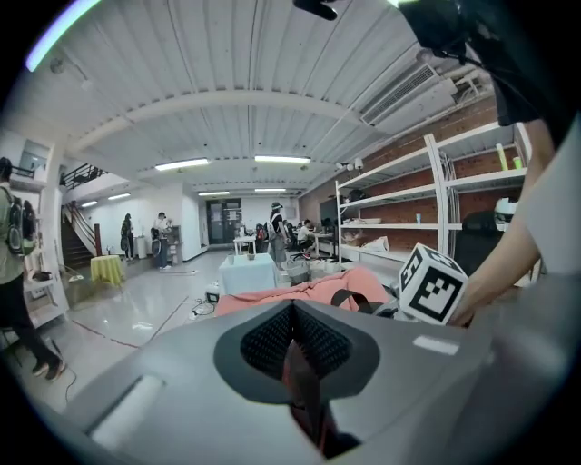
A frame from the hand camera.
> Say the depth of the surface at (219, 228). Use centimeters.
Around 533.3 cm
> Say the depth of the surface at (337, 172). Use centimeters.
Around 380.1 cm
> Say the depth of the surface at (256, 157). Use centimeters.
Around 266.6 cm
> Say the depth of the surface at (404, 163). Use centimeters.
Around 141.1 cm
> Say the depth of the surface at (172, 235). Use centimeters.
Around 379.6 cm
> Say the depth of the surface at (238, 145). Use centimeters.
Around 271.2 cm
